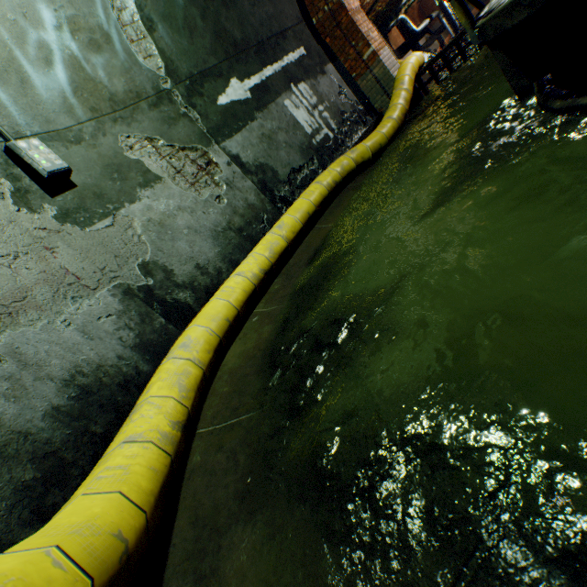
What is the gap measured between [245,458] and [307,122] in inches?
236

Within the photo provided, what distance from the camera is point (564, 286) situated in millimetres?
1292

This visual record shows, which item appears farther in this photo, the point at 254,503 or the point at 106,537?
the point at 254,503

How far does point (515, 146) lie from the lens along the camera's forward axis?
8.28 ft

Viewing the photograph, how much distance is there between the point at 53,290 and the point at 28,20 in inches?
112

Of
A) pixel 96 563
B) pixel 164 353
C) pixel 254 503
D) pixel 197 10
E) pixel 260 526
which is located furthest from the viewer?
pixel 197 10

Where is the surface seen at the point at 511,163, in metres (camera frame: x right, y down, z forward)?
(1.76, -1.05, 2.37)

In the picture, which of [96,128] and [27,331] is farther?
[96,128]

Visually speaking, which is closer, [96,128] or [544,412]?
[544,412]

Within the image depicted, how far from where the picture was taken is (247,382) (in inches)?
98.7

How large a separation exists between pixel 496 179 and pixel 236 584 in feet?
9.92

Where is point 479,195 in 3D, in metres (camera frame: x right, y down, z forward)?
(1.51, -0.79, 2.38)

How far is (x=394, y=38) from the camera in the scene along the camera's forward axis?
3141 centimetres

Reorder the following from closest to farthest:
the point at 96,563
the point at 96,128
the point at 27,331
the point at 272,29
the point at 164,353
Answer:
the point at 96,563, the point at 27,331, the point at 164,353, the point at 96,128, the point at 272,29

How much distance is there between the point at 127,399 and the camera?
2.31 m

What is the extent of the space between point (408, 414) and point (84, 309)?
2653mm

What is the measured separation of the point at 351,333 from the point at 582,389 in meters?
1.44

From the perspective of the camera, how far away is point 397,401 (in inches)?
60.1

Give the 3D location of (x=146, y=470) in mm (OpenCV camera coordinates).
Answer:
(-747, 896, 1490)

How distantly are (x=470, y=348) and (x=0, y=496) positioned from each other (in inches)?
93.0

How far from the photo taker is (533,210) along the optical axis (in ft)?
5.86

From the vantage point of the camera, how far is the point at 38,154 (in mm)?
2756

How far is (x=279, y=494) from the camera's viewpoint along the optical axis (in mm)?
1409
